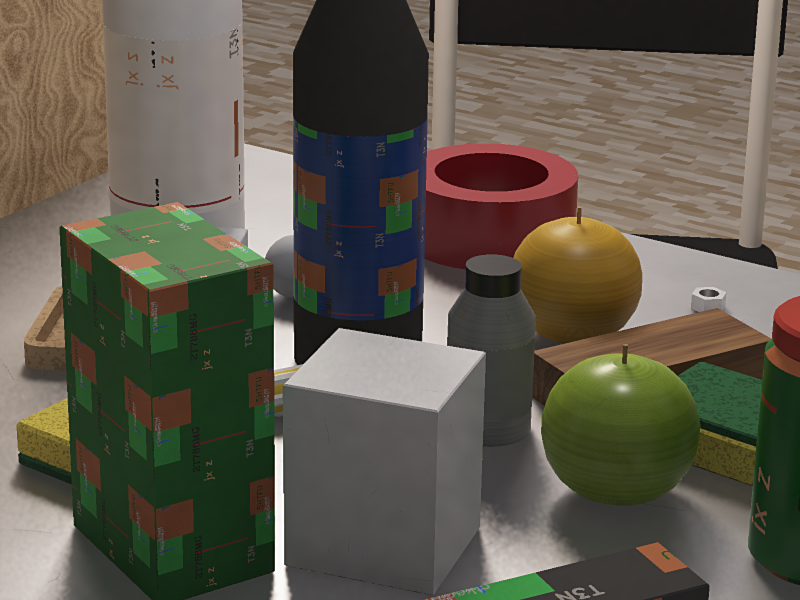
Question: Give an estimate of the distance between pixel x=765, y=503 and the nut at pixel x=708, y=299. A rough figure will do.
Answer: About 320 mm

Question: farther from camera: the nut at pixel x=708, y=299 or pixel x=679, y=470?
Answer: The nut at pixel x=708, y=299

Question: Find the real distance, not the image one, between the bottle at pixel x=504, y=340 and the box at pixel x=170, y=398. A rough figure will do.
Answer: About 237 mm

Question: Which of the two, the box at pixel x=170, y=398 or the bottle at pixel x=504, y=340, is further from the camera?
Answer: The bottle

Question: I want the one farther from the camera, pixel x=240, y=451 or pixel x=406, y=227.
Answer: Pixel x=406, y=227

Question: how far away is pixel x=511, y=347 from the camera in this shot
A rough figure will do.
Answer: About 1175 mm

